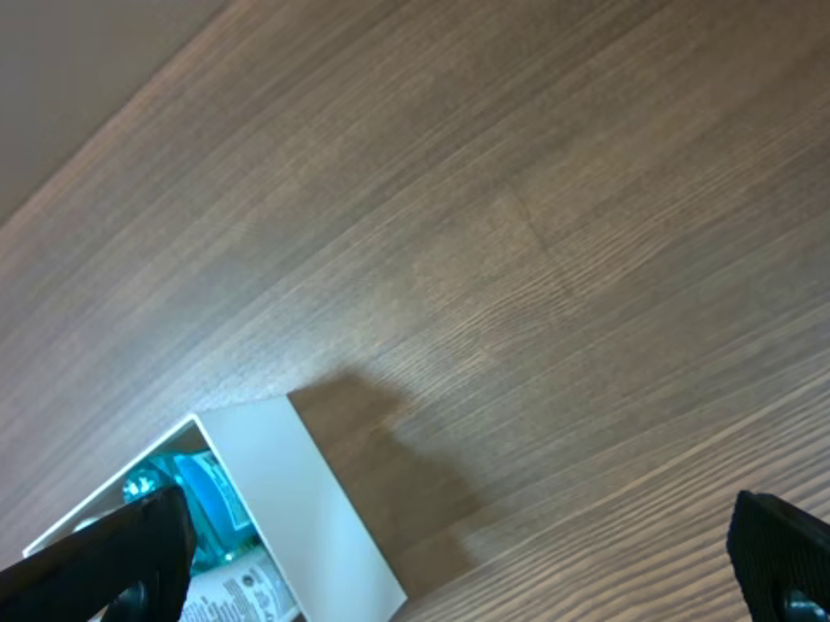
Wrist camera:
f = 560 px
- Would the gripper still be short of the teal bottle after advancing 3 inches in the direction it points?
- yes
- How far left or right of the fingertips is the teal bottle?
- Maybe 6.1 inches left.
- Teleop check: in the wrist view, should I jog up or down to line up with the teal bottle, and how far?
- Jog 7.8 inches down.
